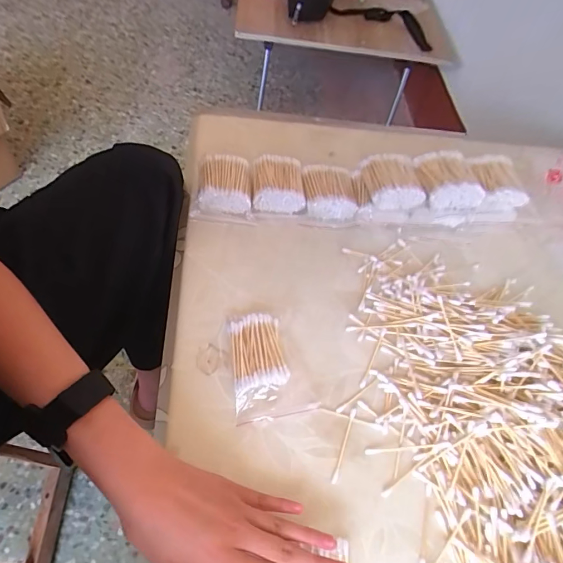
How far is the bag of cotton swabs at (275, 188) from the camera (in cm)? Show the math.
Edges: (278, 156), (278, 214)
True size ≈ 6.9 cm
Size in pixels = 214 − 156 = 58 px
Focal length ≈ 400 px
Depth = focal length × true size / size in pixels = 400 × 6.9 / 58 = 47.6 cm
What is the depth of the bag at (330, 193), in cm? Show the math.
Edges: (304, 192), (355, 192)
True size ≈ 6.1 cm
Size in pixels = 355 − 304 = 51 px
Depth = focal length × true size / size in pixels = 400 × 6.1 / 51 = 47.8 cm
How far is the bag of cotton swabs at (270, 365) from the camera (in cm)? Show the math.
Edges: (261, 312), (279, 418)
True size ≈ 10.0 cm
Size in pixels = √((279 − 261)² + (418 − 312)²) = 108 px
Depth = focal length × true size / size in pixels = 400 × 10.0 / 108 = 37.0 cm
